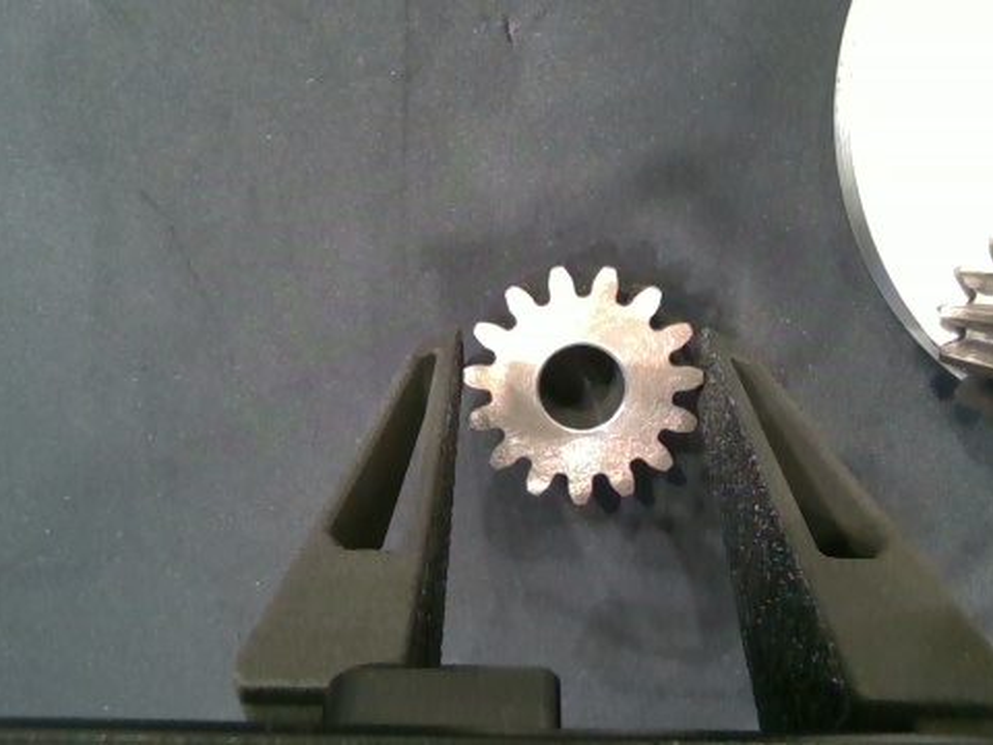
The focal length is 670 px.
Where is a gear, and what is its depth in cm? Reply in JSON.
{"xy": [607, 410], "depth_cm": 12.9}
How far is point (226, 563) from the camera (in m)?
0.15
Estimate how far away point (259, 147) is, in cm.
13.5
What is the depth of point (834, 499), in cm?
8.7
